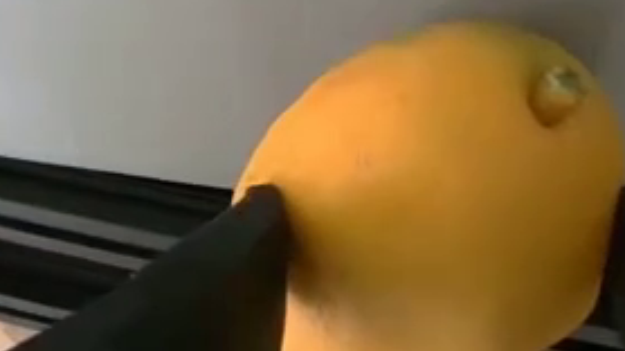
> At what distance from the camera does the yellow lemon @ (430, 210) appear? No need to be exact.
9 cm.
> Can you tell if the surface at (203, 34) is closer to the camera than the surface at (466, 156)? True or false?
False.
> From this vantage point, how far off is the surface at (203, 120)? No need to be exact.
15 cm.
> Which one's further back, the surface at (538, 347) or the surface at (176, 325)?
The surface at (538, 347).
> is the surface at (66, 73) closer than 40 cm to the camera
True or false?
True.
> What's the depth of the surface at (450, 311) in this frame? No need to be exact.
10 cm.
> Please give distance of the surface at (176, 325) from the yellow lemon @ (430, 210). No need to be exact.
4 cm.
